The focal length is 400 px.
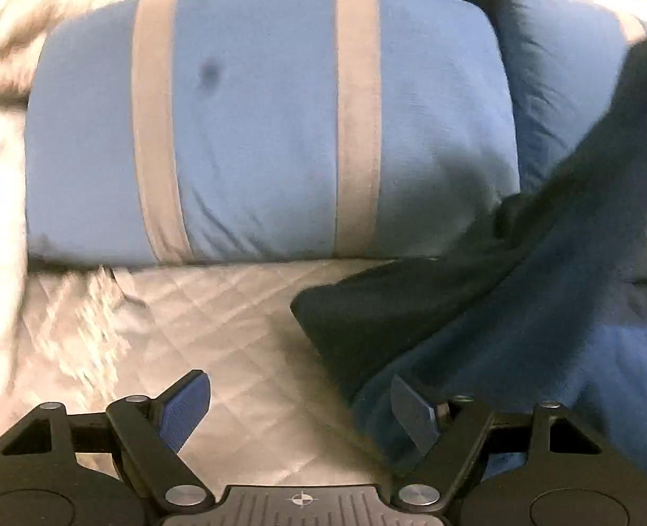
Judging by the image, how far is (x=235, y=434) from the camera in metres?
0.258

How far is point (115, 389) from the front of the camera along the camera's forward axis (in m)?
0.287

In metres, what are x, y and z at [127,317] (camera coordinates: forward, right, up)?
(0.357, -0.195, -0.053)

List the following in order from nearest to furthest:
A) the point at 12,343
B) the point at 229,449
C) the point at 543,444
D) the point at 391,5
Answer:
the point at 543,444 < the point at 229,449 < the point at 12,343 < the point at 391,5

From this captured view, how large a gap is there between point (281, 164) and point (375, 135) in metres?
0.094

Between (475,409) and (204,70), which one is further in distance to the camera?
(204,70)

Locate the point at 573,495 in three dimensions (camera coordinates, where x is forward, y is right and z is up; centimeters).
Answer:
(5.1, 4.6, -4.0)

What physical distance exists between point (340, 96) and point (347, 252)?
0.532 feet

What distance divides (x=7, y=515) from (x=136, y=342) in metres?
0.321

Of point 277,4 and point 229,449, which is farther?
point 277,4

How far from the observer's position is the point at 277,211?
1.256 ft

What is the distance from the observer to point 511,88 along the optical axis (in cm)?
37.8

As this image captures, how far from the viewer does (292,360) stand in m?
0.320

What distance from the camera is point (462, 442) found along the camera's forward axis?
2.90 inches

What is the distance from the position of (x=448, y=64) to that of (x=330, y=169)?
0.566 feet

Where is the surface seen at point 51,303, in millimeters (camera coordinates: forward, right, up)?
(354, -295, -40)

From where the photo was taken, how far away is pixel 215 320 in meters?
0.361

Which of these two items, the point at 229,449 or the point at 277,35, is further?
the point at 277,35

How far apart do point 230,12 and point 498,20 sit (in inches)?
11.74

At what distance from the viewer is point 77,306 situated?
1.132ft

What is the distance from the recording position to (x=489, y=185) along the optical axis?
0.387 m

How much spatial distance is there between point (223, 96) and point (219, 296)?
19.7 cm

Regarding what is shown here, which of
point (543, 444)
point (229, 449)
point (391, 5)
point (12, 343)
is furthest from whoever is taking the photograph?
point (391, 5)
